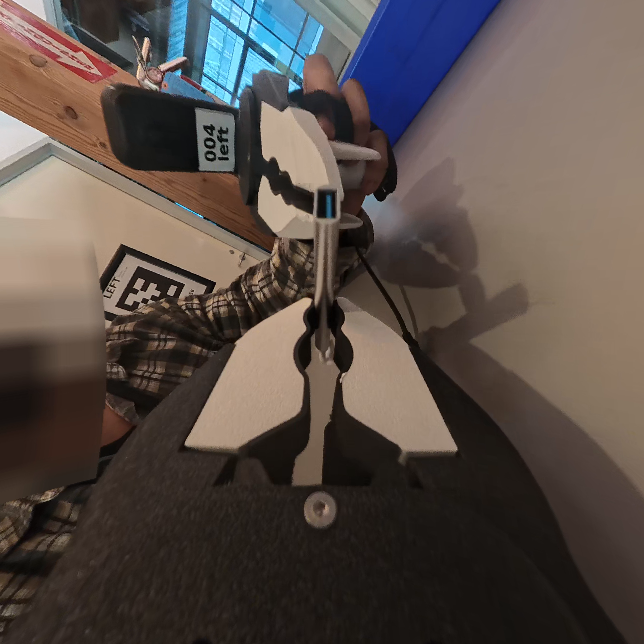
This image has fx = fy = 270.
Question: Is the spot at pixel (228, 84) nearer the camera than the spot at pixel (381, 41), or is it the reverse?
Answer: That's the spot at pixel (381, 41).

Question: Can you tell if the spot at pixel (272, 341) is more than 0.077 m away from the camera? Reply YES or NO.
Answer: YES

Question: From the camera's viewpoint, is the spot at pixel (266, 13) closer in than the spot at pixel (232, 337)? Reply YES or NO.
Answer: NO

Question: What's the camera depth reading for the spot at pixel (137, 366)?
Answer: The camera is 0.384 m from the spot at pixel (137, 366).

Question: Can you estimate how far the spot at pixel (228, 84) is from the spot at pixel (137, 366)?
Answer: About 5.257 m.

